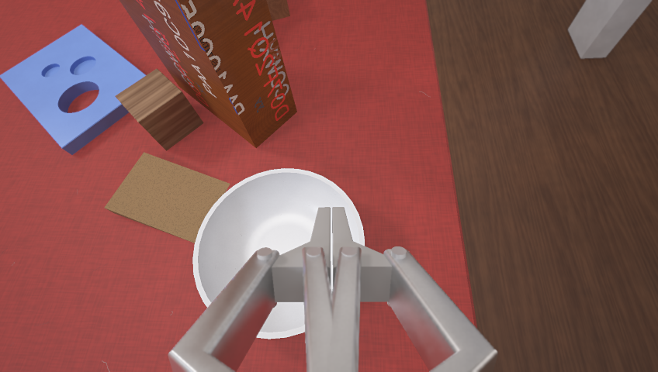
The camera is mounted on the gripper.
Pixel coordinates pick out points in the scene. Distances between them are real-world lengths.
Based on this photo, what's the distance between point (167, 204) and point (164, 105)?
7.2 cm

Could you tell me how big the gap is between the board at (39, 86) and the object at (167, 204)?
5.9 cm

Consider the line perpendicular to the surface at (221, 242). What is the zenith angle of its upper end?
46 degrees

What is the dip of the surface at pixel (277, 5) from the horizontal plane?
90 degrees

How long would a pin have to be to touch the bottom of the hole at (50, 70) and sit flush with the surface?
0.4 cm

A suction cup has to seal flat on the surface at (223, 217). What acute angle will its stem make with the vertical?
59 degrees

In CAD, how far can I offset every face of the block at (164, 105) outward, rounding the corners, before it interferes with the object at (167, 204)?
1.0 cm

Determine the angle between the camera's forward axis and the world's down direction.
28 degrees

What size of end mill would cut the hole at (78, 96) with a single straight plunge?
3.6 cm

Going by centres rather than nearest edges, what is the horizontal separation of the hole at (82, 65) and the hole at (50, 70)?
3.2 cm

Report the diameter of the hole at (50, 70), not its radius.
1.7 cm

